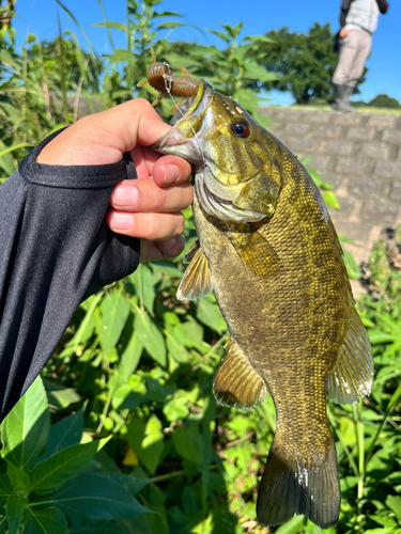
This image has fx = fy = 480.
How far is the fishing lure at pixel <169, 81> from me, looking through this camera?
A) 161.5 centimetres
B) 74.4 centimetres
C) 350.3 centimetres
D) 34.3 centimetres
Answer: D
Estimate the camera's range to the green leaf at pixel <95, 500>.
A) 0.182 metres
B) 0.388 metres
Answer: B
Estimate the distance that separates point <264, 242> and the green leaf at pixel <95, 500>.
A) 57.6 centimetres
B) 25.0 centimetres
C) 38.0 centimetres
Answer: B
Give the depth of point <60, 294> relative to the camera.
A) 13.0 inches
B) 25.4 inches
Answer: A
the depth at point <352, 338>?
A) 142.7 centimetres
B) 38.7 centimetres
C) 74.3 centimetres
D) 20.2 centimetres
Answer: B
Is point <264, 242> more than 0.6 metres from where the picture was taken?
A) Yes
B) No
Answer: B
